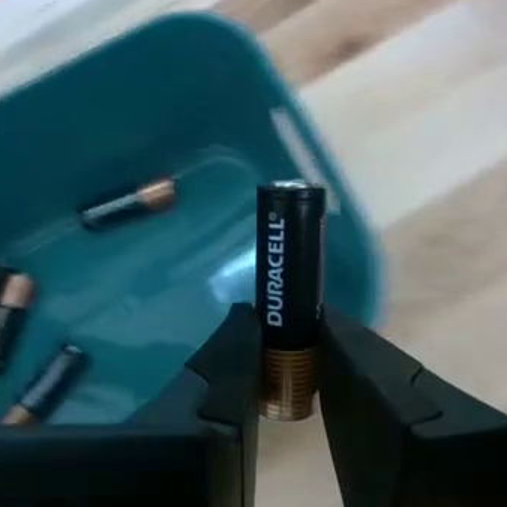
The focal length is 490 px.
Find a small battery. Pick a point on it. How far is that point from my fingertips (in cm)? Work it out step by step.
Where the fingertips would meet: at (282, 327), depth ≈ 11.0 cm
Small battery: at (290, 200), depth ≈ 9.8 cm
Ahead = object depth - fingertip depth = 9.8 - 11.0 = -1.2 cm
Right of the fingertips ≈ 0.1 cm
Down from the fingertips ≈ -2.7 cm
Total distance = sqrt(ahead^2 + right^2 + down^2) = sqrt((-1.2)^2 + 0.1^2 + (-2.7)^2) = 3.0 cm
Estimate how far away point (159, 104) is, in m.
0.221
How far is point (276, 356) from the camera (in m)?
0.099
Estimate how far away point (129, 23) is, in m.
0.294
